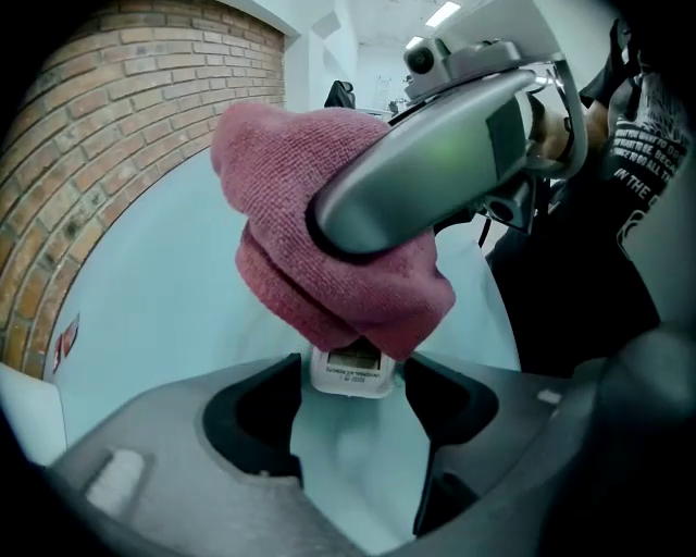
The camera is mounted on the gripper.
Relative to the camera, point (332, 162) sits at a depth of 0.05 m.
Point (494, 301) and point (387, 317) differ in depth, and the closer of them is point (387, 317).
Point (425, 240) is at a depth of 0.07 m.
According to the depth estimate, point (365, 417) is 0.08 m from the camera.
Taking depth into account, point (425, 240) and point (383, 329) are 0.05 m apart.
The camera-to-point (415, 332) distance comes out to 0.08 m.
